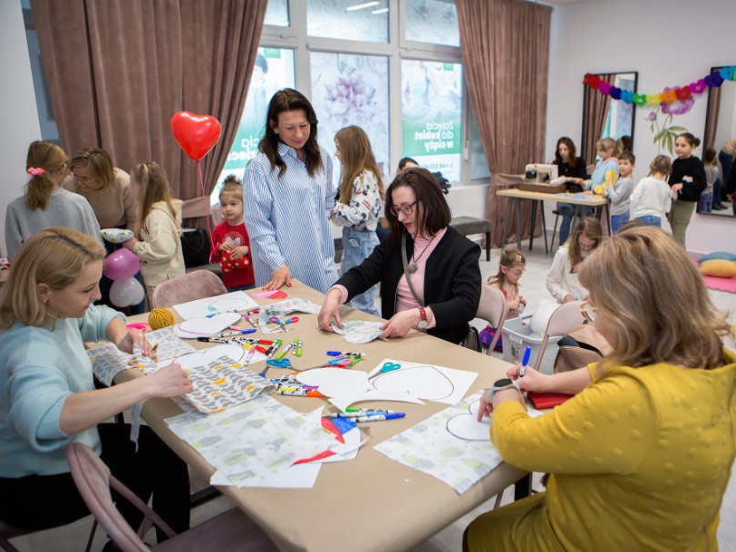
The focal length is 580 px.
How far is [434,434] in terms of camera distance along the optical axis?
4.24ft

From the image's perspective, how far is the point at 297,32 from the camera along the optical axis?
5.00 meters

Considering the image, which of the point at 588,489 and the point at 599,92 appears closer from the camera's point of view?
the point at 588,489

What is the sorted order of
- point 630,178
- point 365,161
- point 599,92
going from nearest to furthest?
point 365,161
point 630,178
point 599,92

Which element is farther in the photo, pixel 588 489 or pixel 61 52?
pixel 61 52

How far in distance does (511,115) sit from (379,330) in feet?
17.7

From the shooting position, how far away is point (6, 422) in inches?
55.5

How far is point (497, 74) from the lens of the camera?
20.9ft

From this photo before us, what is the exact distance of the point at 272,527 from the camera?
1024mm

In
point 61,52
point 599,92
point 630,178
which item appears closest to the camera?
point 61,52

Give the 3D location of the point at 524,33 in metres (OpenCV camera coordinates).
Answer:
(1.76, -2.73, 6.55)

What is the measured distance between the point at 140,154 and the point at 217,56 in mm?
964

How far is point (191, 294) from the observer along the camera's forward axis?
8.39 ft

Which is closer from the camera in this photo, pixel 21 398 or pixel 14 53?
pixel 21 398

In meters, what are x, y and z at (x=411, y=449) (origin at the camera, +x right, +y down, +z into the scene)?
(0.09, 0.37, 1.24)

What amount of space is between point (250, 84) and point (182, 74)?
686 millimetres

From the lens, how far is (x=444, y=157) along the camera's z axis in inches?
259

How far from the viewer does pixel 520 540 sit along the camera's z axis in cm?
121

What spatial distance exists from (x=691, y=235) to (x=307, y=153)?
5161 mm

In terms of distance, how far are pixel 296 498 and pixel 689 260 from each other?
845 millimetres

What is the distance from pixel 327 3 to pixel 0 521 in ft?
15.9

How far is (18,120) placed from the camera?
141 inches

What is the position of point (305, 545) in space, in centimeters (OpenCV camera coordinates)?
(-10, 45, 97)
